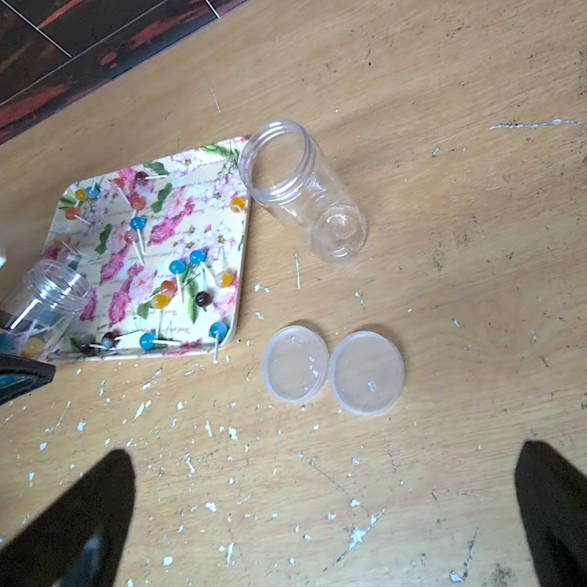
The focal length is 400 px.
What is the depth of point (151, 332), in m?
0.388
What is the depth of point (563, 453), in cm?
23.4
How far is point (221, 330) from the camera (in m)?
0.349
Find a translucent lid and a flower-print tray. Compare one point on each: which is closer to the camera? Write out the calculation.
Translucent lid: pixel (368, 373), depth ~ 29.2 cm
Flower-print tray: pixel (187, 190), depth ~ 44.5 cm
Comparison: 29.2 < 44.5
Answer: translucent lid
